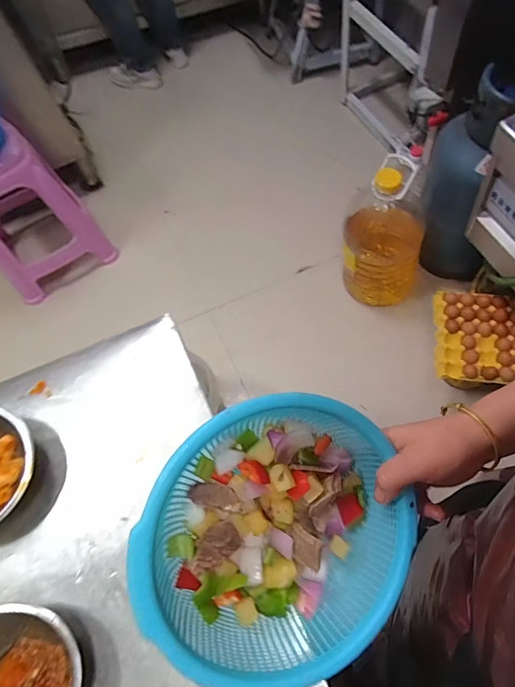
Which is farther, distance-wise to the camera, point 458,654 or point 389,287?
point 389,287

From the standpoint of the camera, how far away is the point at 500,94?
1013 millimetres

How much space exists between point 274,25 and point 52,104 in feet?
4.478

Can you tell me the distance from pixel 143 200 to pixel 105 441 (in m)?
1.508

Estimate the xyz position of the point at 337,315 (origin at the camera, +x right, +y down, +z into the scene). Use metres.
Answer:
(0.311, -0.095, 1.527)

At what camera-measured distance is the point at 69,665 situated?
48.6 centimetres

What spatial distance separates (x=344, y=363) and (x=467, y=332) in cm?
46.1

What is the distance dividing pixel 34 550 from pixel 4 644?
10.1 cm

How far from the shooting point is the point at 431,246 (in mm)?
1394

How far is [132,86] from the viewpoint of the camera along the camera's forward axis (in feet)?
7.814

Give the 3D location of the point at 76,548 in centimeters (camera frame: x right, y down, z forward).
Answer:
(-21.9, 26.3, 56.6)

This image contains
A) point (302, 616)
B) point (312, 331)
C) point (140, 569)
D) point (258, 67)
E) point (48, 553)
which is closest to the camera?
point (140, 569)

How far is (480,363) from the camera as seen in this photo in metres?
1.126

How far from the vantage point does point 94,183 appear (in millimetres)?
1962

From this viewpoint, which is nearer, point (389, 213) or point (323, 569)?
point (323, 569)

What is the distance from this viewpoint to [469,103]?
1.519 m

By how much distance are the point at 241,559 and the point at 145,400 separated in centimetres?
35.2

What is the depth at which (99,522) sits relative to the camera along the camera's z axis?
57.4 centimetres

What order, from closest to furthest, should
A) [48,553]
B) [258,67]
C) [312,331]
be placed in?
[48,553]
[312,331]
[258,67]

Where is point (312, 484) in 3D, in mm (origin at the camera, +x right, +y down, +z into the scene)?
(47, 112, 323)

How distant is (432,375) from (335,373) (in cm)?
35.3

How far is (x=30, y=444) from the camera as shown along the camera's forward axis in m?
0.595

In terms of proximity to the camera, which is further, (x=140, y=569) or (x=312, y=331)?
(x=312, y=331)
